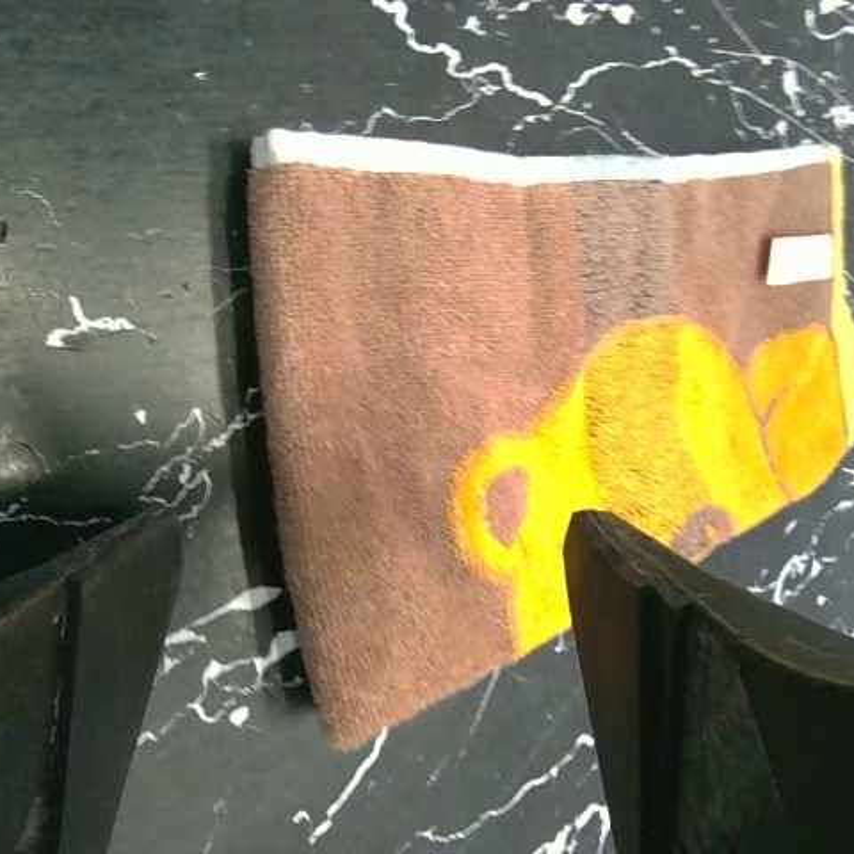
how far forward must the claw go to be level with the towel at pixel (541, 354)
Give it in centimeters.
about 6.1 centimetres

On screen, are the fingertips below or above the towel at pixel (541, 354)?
below

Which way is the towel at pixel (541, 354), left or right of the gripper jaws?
right

